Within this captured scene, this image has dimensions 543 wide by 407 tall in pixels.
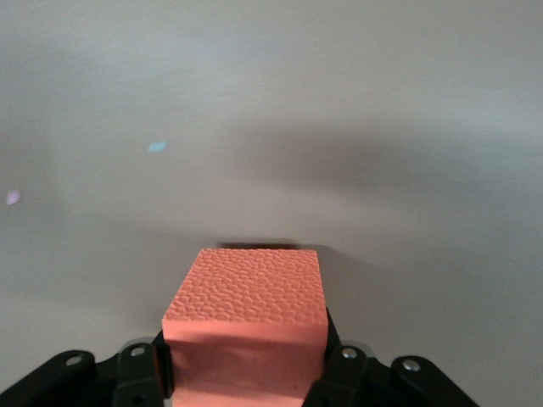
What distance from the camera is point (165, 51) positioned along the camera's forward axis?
0.521 feet

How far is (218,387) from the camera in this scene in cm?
12.0

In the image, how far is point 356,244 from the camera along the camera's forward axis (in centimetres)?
17.9

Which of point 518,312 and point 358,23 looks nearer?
point 358,23

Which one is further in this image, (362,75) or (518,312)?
(518,312)

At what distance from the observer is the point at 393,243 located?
17.8cm

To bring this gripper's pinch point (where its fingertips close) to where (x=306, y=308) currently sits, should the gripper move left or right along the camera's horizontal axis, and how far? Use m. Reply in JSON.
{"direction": "right", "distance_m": 0.022}

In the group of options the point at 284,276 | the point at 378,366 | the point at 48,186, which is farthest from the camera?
the point at 48,186

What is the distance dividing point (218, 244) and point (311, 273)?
0.206 ft

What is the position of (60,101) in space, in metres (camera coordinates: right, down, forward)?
(-0.110, -0.055, 0.168)

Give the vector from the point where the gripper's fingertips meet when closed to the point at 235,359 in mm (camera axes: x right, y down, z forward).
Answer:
(-3, -8, -49)

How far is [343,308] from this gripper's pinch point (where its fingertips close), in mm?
56

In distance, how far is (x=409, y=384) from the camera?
9.7 centimetres

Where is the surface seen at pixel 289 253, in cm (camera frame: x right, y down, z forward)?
(0.8, 2.3, 16.2)

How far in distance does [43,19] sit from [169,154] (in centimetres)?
8.6

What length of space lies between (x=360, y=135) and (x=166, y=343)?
127mm

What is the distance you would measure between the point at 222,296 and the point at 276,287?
22 millimetres

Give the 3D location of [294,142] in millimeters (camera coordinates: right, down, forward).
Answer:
(10, -33, 166)

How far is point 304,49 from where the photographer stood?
0.508 feet

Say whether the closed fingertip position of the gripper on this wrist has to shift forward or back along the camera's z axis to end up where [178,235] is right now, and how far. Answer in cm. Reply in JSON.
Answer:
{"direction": "forward", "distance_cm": 1.9}

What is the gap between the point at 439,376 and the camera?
0.101m

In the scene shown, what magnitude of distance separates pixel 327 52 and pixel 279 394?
0.485ft

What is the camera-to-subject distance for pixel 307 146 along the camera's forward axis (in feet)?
0.547

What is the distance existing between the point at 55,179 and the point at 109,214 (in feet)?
0.113

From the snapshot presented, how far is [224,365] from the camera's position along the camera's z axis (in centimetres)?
11.7

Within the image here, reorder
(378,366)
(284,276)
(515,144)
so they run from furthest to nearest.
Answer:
(515,144) → (284,276) → (378,366)

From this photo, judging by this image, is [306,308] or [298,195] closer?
[306,308]
